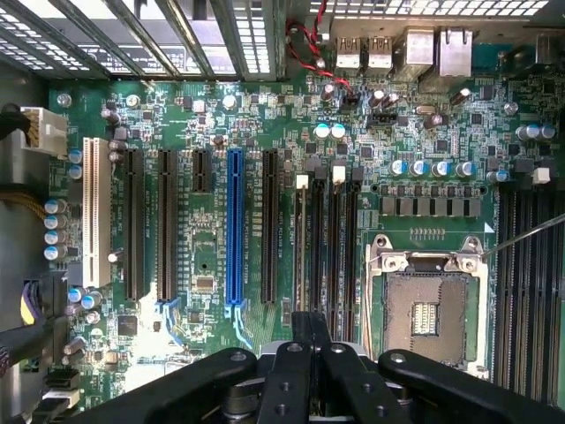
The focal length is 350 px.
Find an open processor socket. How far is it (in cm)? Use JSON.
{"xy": [424, 303], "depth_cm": 21.0}
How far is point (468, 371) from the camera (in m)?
0.21
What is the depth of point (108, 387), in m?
0.21
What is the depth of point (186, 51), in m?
0.18
